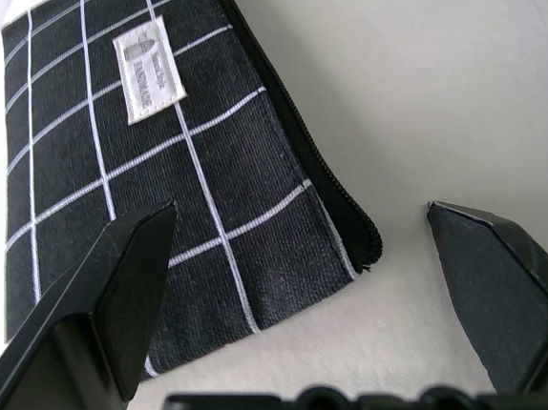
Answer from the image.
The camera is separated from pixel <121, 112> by 146 mm.
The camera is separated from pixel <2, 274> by 161 mm.
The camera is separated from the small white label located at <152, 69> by 149 mm.
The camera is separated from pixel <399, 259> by 105 mm.
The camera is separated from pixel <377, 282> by 104 mm.
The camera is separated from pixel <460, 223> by 87 mm.
